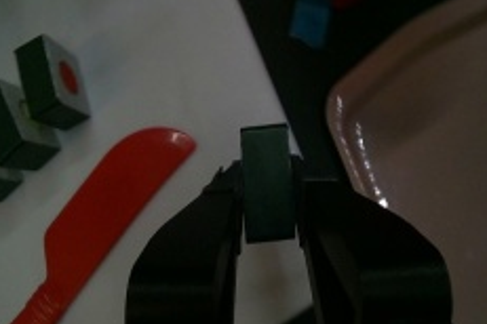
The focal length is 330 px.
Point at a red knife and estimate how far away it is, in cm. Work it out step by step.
Pixel: (135, 169)
Opposite edges: (44, 236), (91, 272)
Size in the image = √((91 − 44)² + (272 − 236)²) = 59 px
Real size ≈ 3.9 cm
Distance = focal length × real size / size in the image = 330 × 3.9 / 59 = 21.8 cm
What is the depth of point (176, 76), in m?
0.231
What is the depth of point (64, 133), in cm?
23.4
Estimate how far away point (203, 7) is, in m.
0.235
